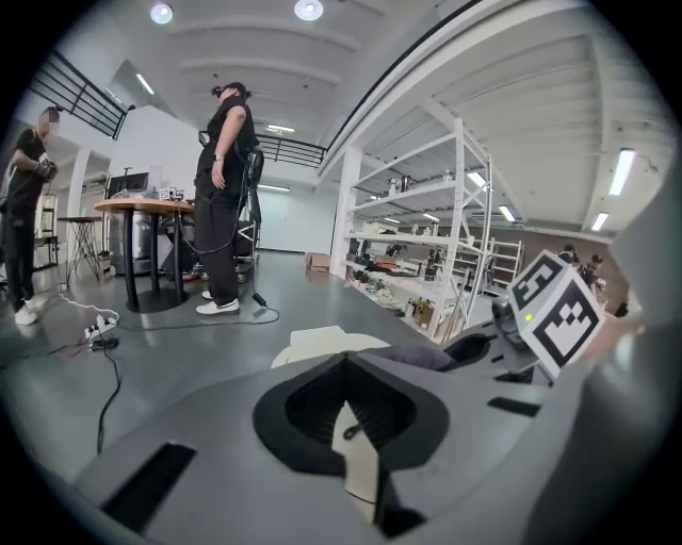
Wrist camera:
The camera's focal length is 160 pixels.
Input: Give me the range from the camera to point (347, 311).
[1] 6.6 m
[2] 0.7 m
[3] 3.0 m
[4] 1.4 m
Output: [4] 1.4 m
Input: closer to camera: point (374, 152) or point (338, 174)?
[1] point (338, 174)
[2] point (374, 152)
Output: [2] point (374, 152)
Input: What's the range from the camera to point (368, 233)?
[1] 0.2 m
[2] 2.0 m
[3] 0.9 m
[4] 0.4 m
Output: [2] 2.0 m
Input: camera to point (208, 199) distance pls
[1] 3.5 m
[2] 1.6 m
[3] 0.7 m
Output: [3] 0.7 m
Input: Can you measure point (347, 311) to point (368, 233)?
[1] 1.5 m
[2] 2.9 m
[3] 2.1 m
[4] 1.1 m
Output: [4] 1.1 m
